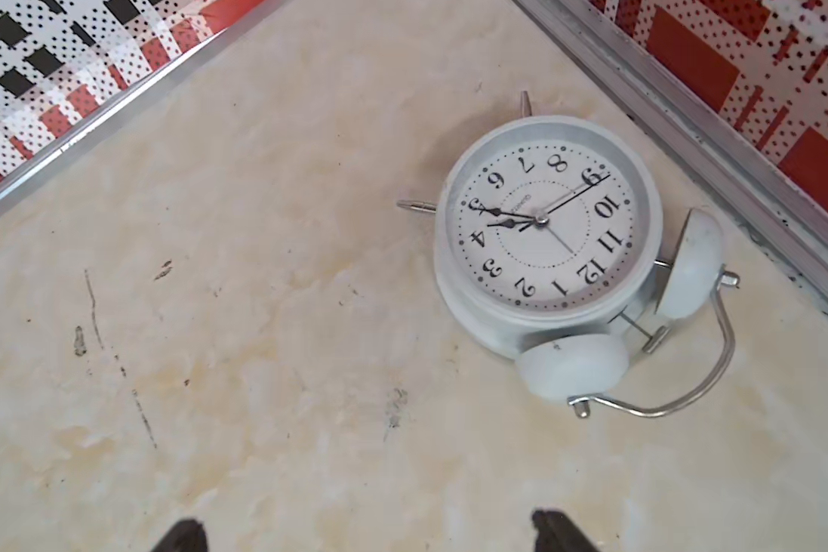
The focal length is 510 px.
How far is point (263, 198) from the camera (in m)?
0.362
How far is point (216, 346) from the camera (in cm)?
33.2
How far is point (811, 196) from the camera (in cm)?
29.4
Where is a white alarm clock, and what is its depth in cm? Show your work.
Position in the image: (552, 273)
Edge pixels: (461, 156), (711, 385)
Size in pixels = √((711 − 461)² + (385 − 156)²) = 339 px
Actual size ≈ 16.2 cm
Distance = focal length × actual size ÷ size in pixels = 510 × 16.2 ÷ 339 = 24.4 cm
